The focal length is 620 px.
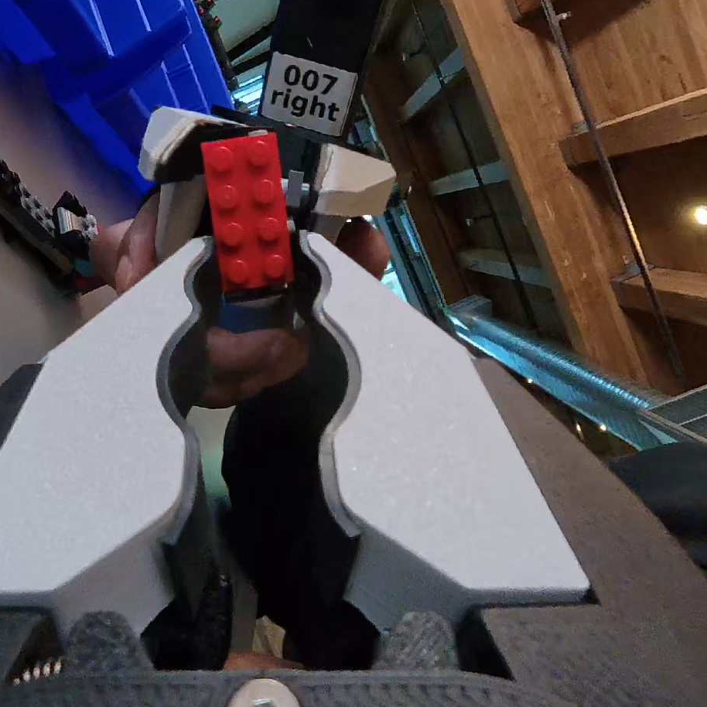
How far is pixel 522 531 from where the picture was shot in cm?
7.5

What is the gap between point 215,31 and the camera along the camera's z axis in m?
3.833

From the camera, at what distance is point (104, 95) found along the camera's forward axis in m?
0.363

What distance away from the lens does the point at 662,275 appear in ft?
15.820

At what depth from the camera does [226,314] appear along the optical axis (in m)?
0.179

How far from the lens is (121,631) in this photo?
2.34 inches
